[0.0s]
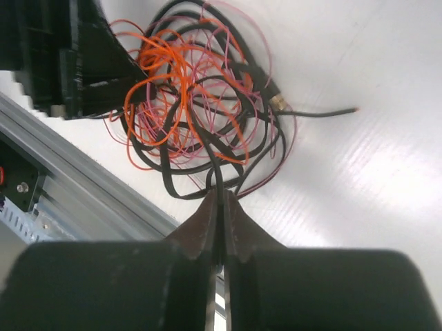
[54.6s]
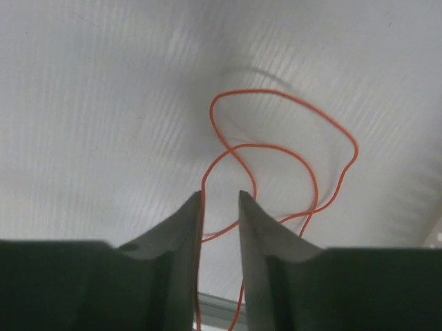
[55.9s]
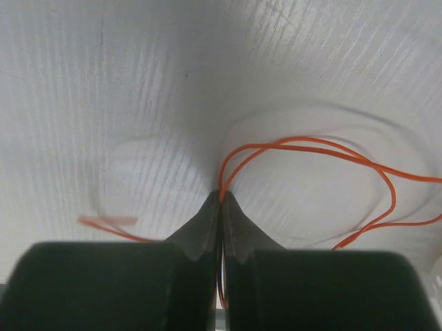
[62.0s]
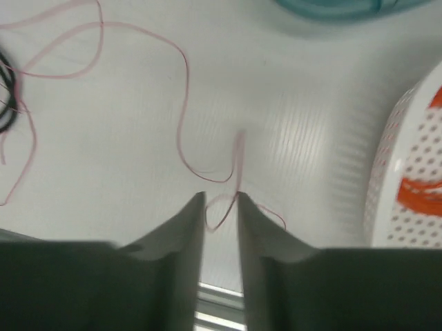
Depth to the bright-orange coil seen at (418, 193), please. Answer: About 0.262 metres
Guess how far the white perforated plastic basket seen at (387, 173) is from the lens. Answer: About 0.192 metres
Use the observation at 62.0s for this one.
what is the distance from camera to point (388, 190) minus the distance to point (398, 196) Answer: About -0.070 metres
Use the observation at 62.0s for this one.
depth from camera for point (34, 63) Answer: About 0.283 metres
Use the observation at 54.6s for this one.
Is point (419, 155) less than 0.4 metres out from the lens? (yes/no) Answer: Yes
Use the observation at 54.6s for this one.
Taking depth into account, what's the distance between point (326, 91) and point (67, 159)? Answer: About 0.170 metres
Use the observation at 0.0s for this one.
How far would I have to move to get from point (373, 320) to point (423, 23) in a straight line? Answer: About 0.237 metres
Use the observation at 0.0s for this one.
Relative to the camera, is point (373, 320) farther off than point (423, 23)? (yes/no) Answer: No
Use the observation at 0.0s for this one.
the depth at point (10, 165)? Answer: About 0.350 metres
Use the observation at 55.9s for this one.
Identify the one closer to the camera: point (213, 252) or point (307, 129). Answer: Point (213, 252)
